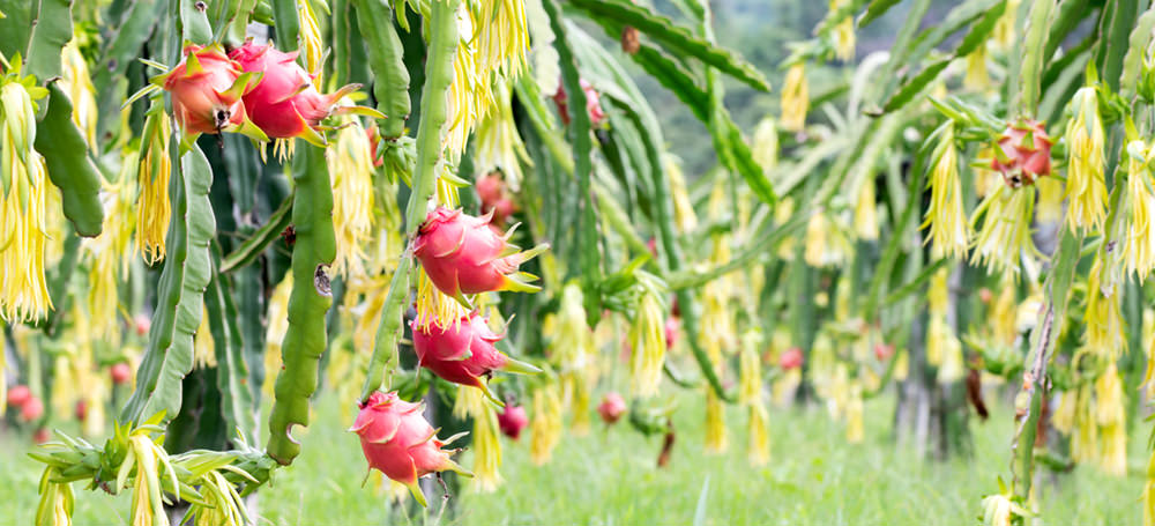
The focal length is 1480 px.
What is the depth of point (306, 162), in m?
1.452
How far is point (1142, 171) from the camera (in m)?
1.793
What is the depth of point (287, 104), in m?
1.279
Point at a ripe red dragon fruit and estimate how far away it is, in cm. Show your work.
Position in the image: (288, 95)
Edges: (229, 53), (384, 117)
Apparent span = √((384 − 229)² + (117 − 53)²) = 168 px
Real span ≈ 14.5 cm
Depth = focal length × real span / apparent span = 1480 × 14.5 / 168 = 127.7 cm
